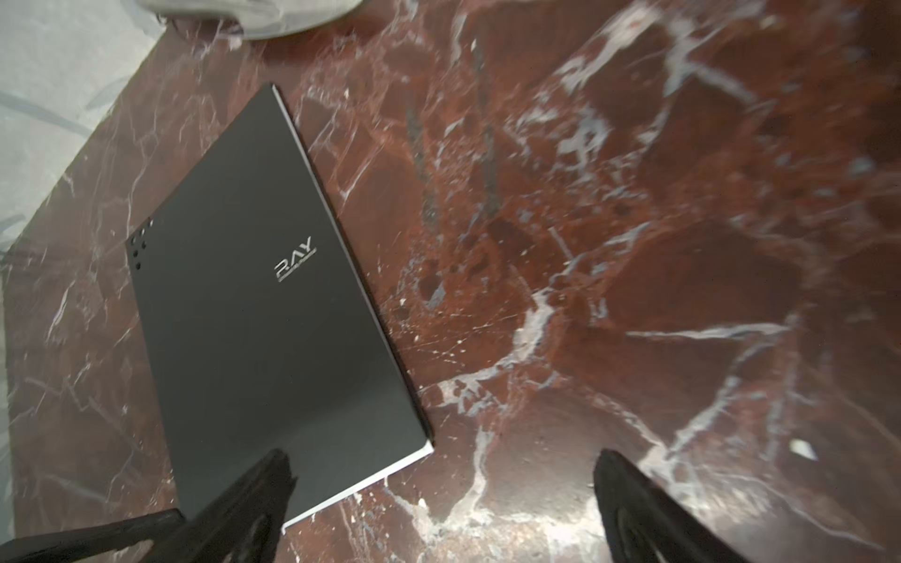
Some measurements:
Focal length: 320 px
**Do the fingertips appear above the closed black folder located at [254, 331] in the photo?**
No.

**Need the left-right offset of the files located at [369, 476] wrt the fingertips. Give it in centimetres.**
Probably 4.5 cm to the left.

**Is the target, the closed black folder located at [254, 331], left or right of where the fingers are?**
left

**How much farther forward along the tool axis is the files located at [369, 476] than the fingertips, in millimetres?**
Still 75 mm.

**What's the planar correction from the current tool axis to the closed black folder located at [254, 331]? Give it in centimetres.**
Go 15.5 cm to the left and 6.9 cm down.

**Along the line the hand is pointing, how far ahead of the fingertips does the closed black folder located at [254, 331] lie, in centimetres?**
16.5 cm.

